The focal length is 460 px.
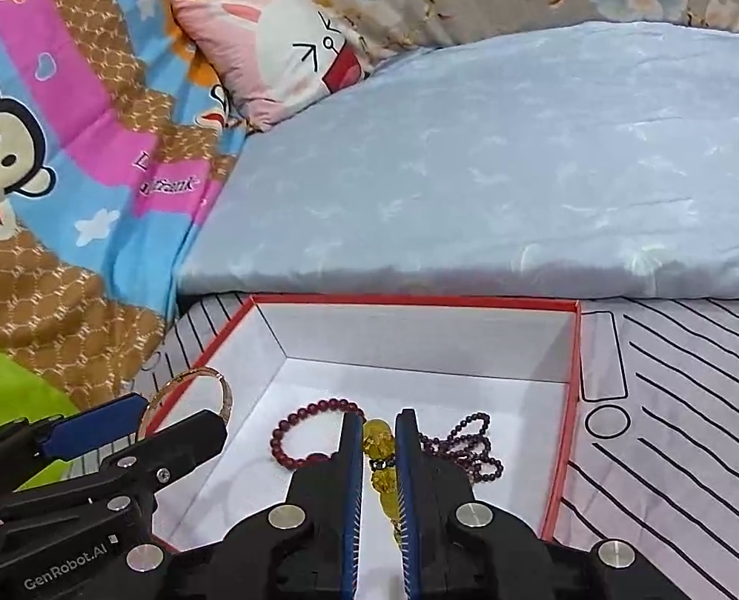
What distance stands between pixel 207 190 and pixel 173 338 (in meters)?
0.250

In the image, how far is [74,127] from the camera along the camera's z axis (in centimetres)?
52.1

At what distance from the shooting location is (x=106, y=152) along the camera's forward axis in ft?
1.873

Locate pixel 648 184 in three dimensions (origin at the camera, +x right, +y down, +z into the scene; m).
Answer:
(0.244, -0.104, 0.340)

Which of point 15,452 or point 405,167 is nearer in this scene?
point 15,452

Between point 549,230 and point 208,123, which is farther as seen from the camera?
point 208,123

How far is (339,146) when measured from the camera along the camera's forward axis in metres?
0.620

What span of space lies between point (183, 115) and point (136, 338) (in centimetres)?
46.4

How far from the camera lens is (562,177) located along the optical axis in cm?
38.7

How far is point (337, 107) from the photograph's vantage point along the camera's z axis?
0.811 m

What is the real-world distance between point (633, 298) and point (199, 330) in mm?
388

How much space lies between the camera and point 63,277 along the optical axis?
1.456 feet

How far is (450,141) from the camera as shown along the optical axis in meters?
0.524

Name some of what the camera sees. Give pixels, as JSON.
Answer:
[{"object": "yellow bead bracelet", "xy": [382, 469]}, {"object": "bangle", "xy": [189, 387]}]

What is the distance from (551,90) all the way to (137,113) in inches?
25.44

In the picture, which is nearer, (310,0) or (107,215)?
(107,215)

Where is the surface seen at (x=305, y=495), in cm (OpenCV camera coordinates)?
(-1.3, 4.0, 8.7)

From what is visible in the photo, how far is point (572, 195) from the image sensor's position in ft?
1.179
